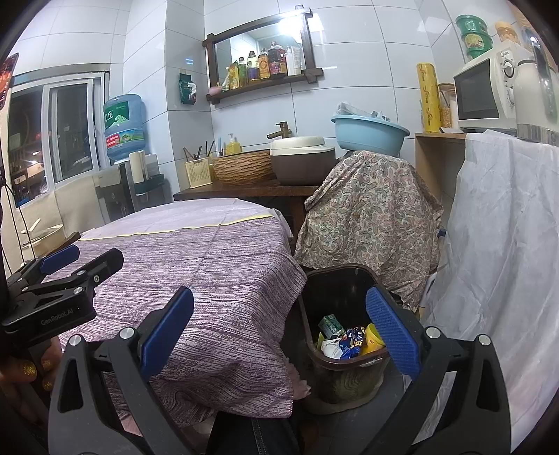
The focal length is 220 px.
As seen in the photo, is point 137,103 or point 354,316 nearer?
point 354,316

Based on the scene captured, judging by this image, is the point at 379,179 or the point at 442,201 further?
the point at 442,201

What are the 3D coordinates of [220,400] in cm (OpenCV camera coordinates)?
(-8.2, 24.0, 21.5)

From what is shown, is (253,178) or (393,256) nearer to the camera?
(393,256)

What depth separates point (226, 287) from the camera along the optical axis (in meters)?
0.29

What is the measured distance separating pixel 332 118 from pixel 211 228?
0.69 m

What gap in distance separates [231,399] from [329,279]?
1.381ft

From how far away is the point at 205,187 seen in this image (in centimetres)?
110.2

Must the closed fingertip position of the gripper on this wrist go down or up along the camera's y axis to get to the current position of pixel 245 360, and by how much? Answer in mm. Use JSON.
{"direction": "down", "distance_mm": 128}

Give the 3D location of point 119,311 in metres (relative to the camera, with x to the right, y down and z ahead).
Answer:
(-0.241, 0.128, 0.237)

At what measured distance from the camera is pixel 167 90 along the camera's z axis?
0.92 metres

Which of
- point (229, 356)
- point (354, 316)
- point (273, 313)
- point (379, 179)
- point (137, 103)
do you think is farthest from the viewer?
point (137, 103)

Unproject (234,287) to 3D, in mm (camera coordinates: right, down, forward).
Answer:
(-64, 87, 291)

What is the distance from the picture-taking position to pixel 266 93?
3.730 ft

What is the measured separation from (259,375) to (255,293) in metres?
0.12

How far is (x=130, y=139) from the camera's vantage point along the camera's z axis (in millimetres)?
930

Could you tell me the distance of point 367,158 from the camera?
2.285 feet

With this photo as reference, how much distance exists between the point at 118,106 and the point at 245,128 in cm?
82.9

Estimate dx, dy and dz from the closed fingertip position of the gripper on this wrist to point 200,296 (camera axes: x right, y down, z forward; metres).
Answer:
(-0.114, 0.063, 0.149)

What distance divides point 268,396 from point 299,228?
0.72 metres

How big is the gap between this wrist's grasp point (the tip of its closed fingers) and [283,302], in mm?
238

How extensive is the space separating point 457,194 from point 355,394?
605 millimetres

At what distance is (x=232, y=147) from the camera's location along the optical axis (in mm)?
1282

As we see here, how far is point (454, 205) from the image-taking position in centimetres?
47.1

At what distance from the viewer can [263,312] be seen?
0.29 m

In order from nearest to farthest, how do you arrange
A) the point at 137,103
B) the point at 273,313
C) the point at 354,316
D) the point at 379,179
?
the point at 273,313
the point at 354,316
the point at 379,179
the point at 137,103

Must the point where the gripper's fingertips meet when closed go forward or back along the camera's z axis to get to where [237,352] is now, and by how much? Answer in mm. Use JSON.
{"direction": "forward", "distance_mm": 92}
